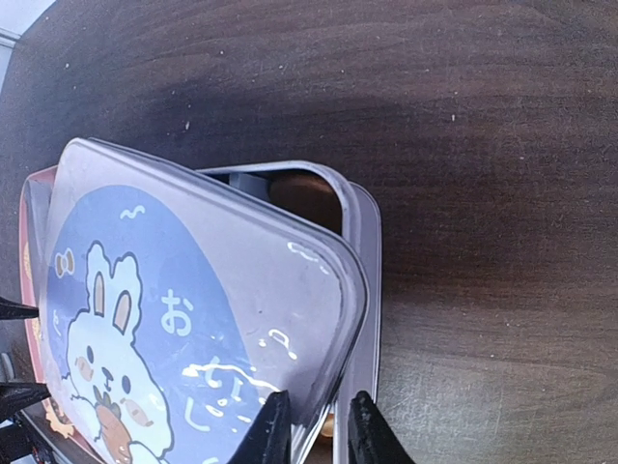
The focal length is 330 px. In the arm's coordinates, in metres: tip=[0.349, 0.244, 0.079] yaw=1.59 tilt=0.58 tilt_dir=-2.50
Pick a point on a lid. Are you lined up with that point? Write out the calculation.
Lid: at (194, 300)
Spot straight below the gripper: (319, 405)
Gap right in the image: about -0.042 m
Gap up in the image: about 0.032 m
Image right, in the arm's axes = (cos(yaw), sin(yaw)) = (cos(1.59), sin(1.59)) = (-0.019, 1.000)
Image up, in the arm's axes = (-sin(yaw), cos(yaw)) = (-1.000, -0.019)
Move = gap right * image right + gap up * image up = -0.042 * (-0.019, 1.000) + 0.032 * (-1.000, -0.019) = (-0.031, -0.043) m
Target = tip + move = (0.349, 0.244) + (-0.031, -0.043) = (0.318, 0.201) m
Distance to move = sqrt((-0.031)^2 + (-0.043)^2) = 0.053 m
Lined up (within 0.02 m)? 0.053 >= 0.02, so no
